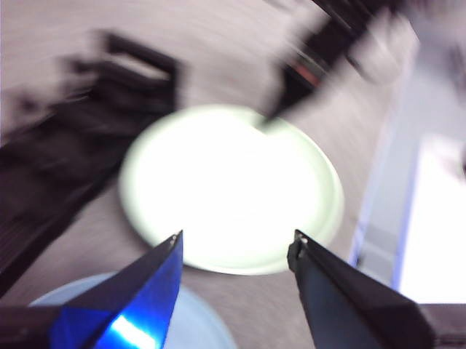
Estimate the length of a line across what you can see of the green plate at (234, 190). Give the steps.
True span ~ 25.8 cm
Edges: (120, 172), (344, 207)
Span in the image = sqrt((344 - 120)**2 + (207 - 172)**2) = 227 px
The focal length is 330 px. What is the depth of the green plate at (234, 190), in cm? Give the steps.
Depth = focal length * true span / span in the image = 330 * 25.8 / 227 = 37.5 cm
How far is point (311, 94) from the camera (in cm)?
32.3
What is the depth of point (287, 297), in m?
0.312
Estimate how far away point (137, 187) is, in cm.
34.8
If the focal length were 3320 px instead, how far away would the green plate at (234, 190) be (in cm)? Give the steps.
Depth = focal length * true span / span in the image = 3320 * 25.8 / 227 = 377.3 cm
